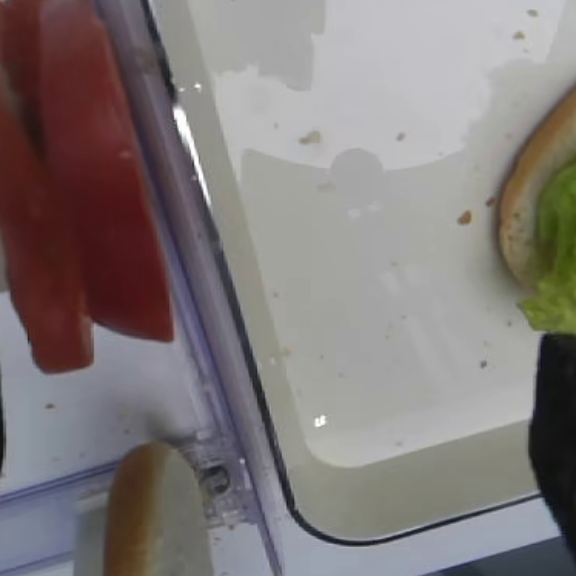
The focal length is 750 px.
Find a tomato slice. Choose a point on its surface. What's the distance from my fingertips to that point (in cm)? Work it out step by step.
Where the fingertips would meet: pixel (269, 392), depth ≈ 12.1 cm
Tomato slice: pixel (93, 150), depth ≈ 13.9 cm
Ahead = object depth - fingertip depth = 13.9 - 12.1 = 1.8 cm
Right of the fingertips ≈ -3.3 cm
Down from the fingertips ≈ -4.1 cm
Distance = √(ahead² + right² + down²) = √(1.8² + (-3.3)² + (-4.1)²) = 5.6 cm
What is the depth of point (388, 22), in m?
0.20
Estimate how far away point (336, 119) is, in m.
0.21
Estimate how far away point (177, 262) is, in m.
0.22
